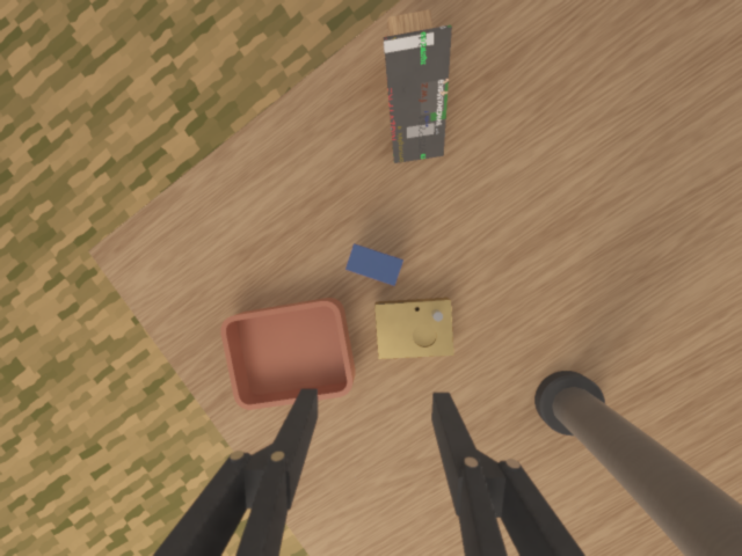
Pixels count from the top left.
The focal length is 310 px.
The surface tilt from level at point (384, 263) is 0°.
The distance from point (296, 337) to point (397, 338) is 0.16 m.
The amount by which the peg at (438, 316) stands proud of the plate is 0.02 m.
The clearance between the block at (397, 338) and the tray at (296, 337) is 0.04 m.
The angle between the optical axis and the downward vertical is 6°.
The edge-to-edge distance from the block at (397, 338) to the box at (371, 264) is 0.03 m.
